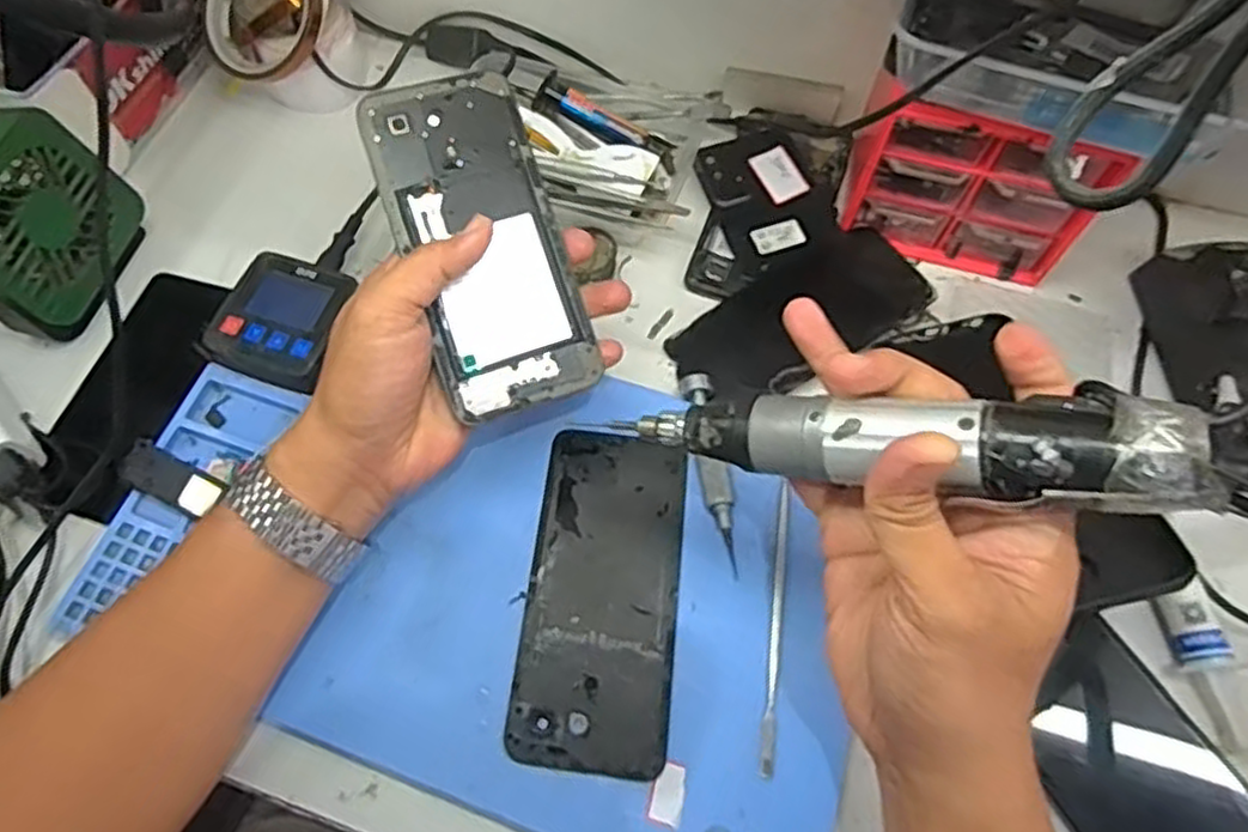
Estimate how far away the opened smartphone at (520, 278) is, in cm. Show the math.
Edges: (425, 83), (534, 406)
Actual size across the view: about 16.3 cm
Apparent size = sqrt((534 - 425)^2 + (406 - 83)^2) = 341 px
Focal length: about 830 px
Distance = focal length * actual size / apparent size = 830 * 16.3 / 341 = 39.7 cm
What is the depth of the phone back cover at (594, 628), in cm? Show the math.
Edges: (628, 436), (581, 773)
Actual size across the view: about 17.1 cm
Apparent size = sqrt((628 - 581)^2 + (773 - 436)^2) = 340 px
Distance = focal length * actual size / apparent size = 830 * 17.1 / 340 = 41.7 cm
